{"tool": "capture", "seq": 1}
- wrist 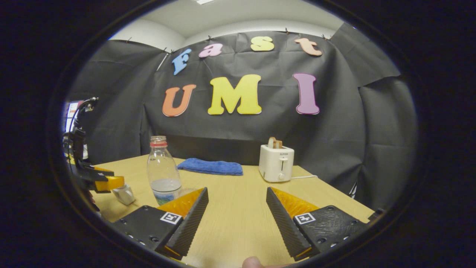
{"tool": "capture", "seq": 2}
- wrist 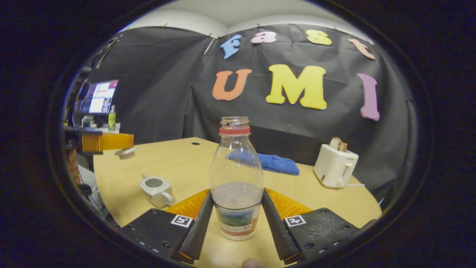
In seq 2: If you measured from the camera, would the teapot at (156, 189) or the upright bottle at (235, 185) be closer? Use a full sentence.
Measured from the camera, the closer of the teapot at (156, 189) and the upright bottle at (235, 185) is the upright bottle.

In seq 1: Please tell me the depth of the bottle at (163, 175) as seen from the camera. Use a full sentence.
Judging by eye, the bottle at (163, 175) is 0.153 m from the camera.

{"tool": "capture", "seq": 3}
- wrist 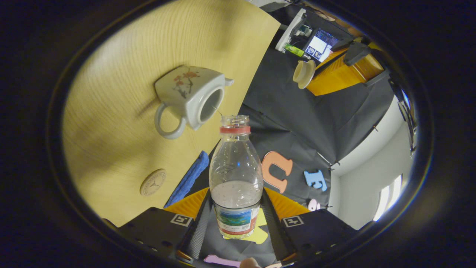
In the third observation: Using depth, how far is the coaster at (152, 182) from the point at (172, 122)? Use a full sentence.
distance from the coaster at (152, 182) to the point at (172, 122) is roughly 0.233 m

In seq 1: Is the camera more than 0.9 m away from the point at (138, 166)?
no

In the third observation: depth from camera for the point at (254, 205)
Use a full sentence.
Relative to the camera, the point at (254, 205) sits at a depth of 0.110 m.

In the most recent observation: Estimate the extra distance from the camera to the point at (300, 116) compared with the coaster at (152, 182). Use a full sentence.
How much farther the point at (300, 116) is than the coaster at (152, 182) from the camera: 0.763 m.

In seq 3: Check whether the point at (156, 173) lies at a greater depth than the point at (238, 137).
yes

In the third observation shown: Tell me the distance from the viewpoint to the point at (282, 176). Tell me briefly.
The depth of the point at (282, 176) is 0.873 m.

